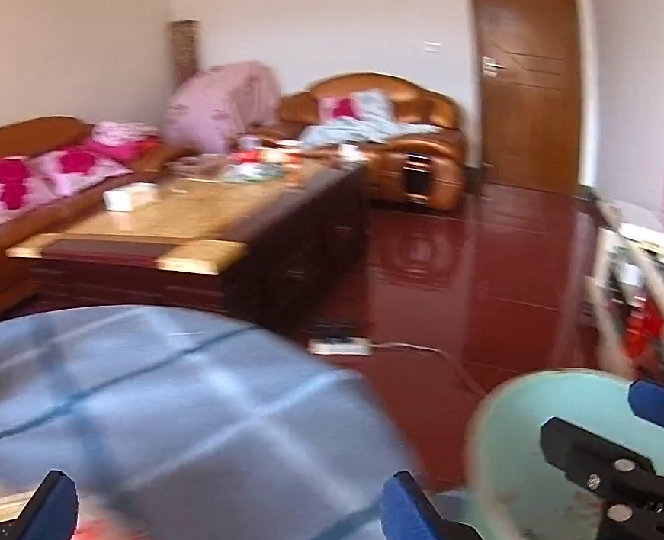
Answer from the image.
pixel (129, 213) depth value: 1.40 m.
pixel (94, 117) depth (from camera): 3.02 m.
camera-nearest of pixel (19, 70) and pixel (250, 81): Pixel (19, 70).
